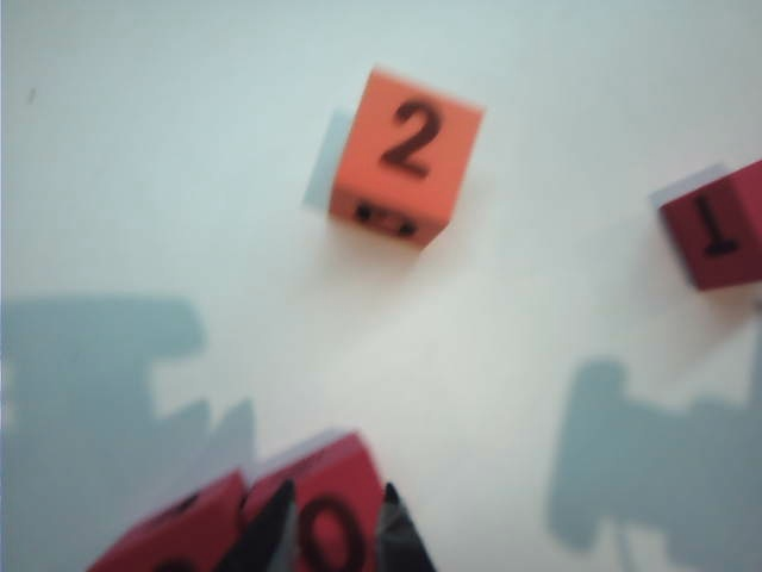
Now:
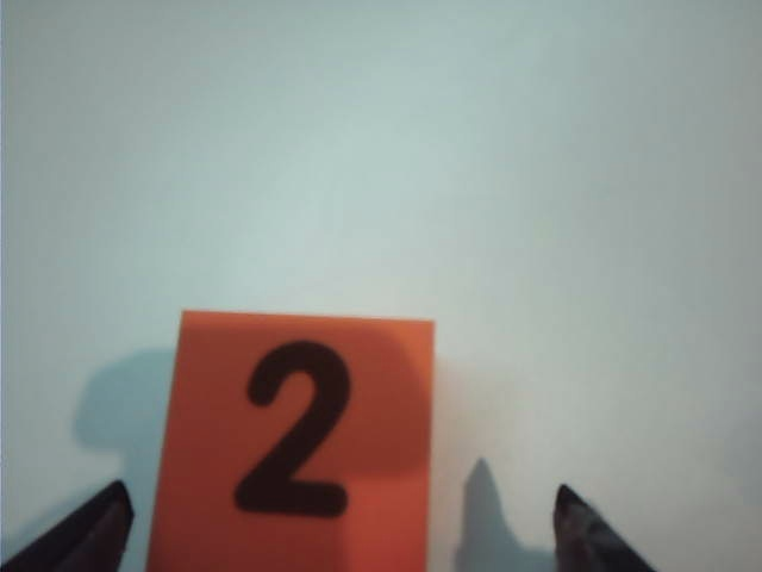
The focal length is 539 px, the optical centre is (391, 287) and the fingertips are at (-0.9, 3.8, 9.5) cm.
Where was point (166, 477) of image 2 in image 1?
[349, 143]
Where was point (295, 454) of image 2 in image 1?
[410, 149]
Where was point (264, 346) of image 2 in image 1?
[406, 97]
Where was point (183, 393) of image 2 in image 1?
[365, 108]
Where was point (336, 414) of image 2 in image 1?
[432, 137]
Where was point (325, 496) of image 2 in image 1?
[419, 171]
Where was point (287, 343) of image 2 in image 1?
[417, 98]
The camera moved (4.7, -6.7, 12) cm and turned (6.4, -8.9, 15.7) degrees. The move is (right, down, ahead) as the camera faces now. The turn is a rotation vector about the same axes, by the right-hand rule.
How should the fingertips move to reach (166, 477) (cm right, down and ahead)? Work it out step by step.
Match in image 1: (349, 143)
Lens distortion: small
Corrected for the turn = (349, 143) rotated by (-6.4, 8.9, -15.7) degrees = (404, 211)
Disparity in y = 211 - 477 = -266 px
Pixels from centre = 211 - 287 = -76 px
Depth = (focal length * move down - pixels from centre * move ahead) / disparity = (539 * (-6.7) - (-76) * 12) / (-266) = (-3611.3 - (-912)) / (-266) = -2699.3 / (-266) = 10.1 cm
Right of the camera = (x - centre x) * depth / focal length = (166 - 391) * 10.1 / 539 = -4.2 cm
Down from the camera = (y - centre y) * depth / focal length = (477 - 287) * 10.1 / 539 = 3.6 cm
From the fingertips = (right, down, depth) - fingertips = (-4.2, 3.6, 10.1) - (-0.9, 3.8, 9.5) = (-3.3, -0.2, 0.6) cm
Would the fingertips close on that exact spot? maybe
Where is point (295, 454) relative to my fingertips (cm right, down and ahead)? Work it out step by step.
Match in image 1: (410, 149)
Lens distortion: small
Corrected for the turn = (410, 149) rotated by (-6.4, 8.9, -15.7) degrees = (463, 198)
Disparity in y = 198 - 454 = -256 px
Pixels from centre = 198 - 287 = -89 px
Depth = (focal length * move down - pixels from centre * move ahead) / disparity = (539 * (-6.7) - (-89) * 12) / (-256) = (-3611.3 - (-1068)) / (-256) = -2543.3 / (-256) = 9.9 cm
Right of the camera = (x - centre x) * depth / focal length = (295 - 391) * 9.9 / 539 = -1.8 cm
Down from the camera = (y - centre y) * depth / focal length = (454 - 287) * 9.9 / 539 = 3.1 cm
From the fingertips = (right, down, depth) - fingertips = (-1.8, 3.1, 9.9) - (-0.9, 3.8, 9.5) = (-0.9, -0.7, 0.4) cm
Would the fingertips close on that exact spot? maybe
